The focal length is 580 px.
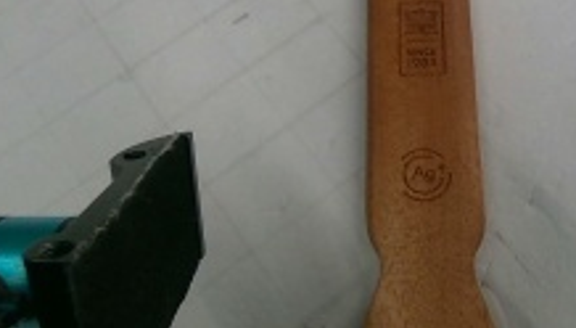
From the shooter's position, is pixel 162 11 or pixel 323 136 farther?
pixel 162 11

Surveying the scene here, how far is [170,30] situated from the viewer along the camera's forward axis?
0.507 ft

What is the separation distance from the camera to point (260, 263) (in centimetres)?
13.0

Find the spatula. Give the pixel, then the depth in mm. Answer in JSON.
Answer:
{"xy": [426, 130], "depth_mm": 122}

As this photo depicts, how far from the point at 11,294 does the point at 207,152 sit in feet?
0.238

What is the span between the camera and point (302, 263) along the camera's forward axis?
0.420ft

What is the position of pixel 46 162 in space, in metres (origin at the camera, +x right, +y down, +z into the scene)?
(-0.058, -0.001, 0.148)

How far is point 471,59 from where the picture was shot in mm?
128

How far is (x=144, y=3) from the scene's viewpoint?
159mm

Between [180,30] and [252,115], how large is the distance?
3.2 cm

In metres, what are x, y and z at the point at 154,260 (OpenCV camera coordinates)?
(-0.018, 0.013, 0.082)

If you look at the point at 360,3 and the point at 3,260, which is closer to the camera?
the point at 3,260

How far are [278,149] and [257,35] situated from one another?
3.2 centimetres

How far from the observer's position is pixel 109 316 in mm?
70

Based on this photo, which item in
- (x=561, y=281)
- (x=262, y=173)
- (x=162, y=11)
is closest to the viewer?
(x=561, y=281)

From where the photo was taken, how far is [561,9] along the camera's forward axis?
5.36 inches

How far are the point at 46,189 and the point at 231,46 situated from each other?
0.185 feet

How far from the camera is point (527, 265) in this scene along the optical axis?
0.119 metres
